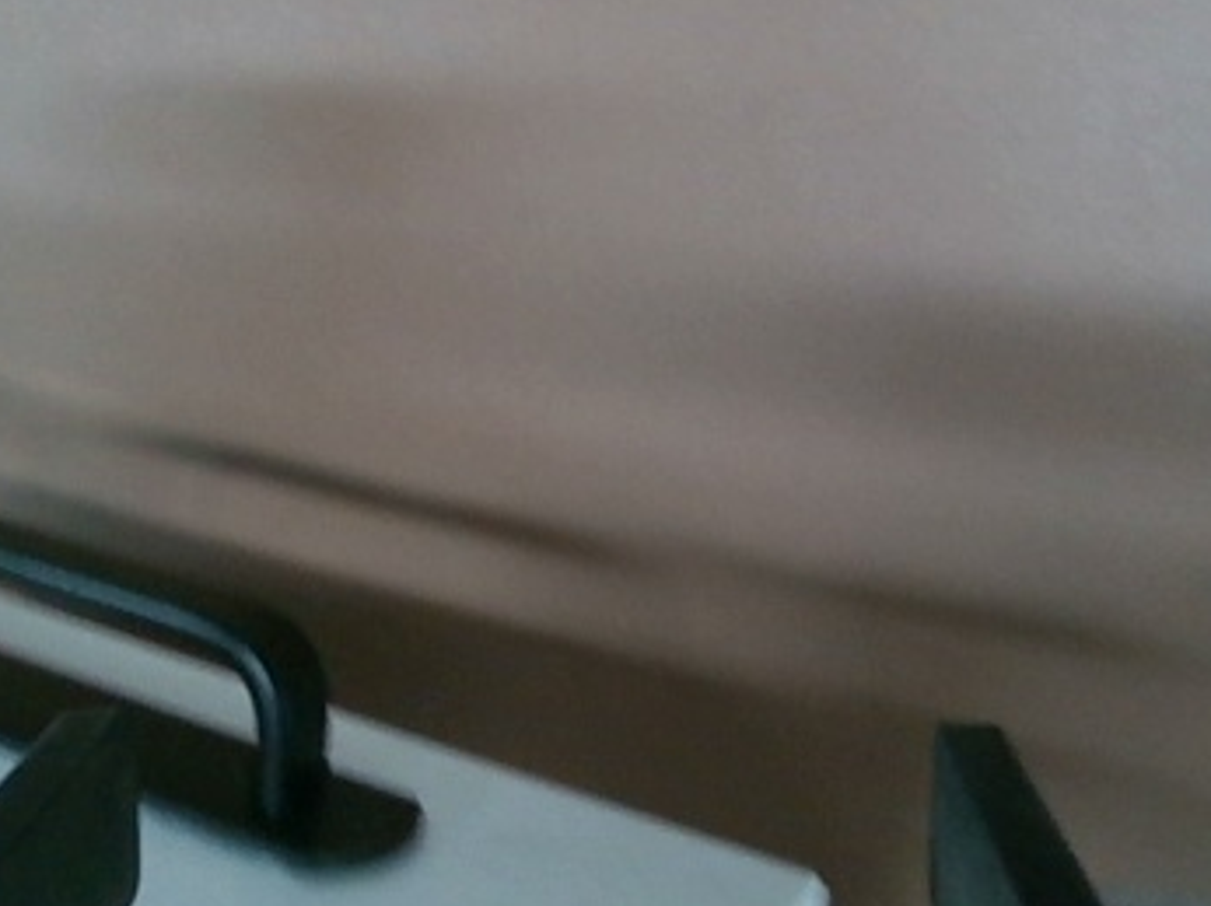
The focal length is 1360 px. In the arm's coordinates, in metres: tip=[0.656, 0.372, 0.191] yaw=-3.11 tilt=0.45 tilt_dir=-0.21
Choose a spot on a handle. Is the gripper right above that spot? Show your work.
Handle: at (271, 655)
Where the gripper would land: (911, 484)
Offset right in the picture ≈ -0.077 m
Offset up in the picture ≈ -0.011 m
Picture right, in the arm's axes = (cos(yaw), sin(yaw)) = (cos(-3.11), sin(-3.11)) = (-1.000, -0.032)
Picture up, in the arm's axes = (-sin(yaw), cos(yaw)) = (0.032, -1.000)
Move = offset right * picture right + offset up * picture up = -0.077 * (-1.000, -0.032) + (-0.011) * (0.032, -1.000) = (0.077, 0.013) m
New position = tip + move = (0.656, 0.372) + (0.077, 0.013) = (0.733, 0.385) m
Distance to move = sqrt(0.077^2 + 0.013^2) = 0.078 m
Lined up (within 0.02 m)? 0.078 >= 0.02, so no
